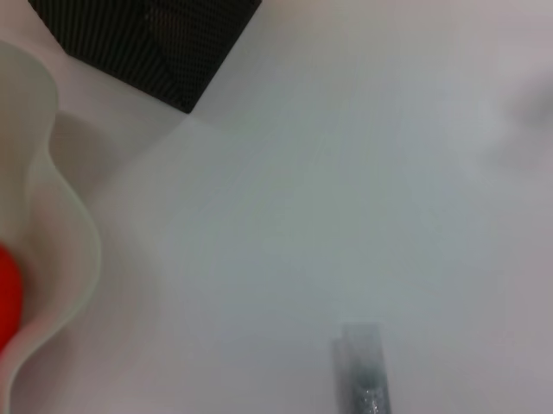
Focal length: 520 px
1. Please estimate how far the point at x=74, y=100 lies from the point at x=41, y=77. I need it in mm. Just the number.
56
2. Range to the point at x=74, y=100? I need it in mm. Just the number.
253
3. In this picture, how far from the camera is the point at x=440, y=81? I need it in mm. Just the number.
247
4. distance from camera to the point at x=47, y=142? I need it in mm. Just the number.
183
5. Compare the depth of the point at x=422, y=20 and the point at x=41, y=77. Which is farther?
point at x=422, y=20
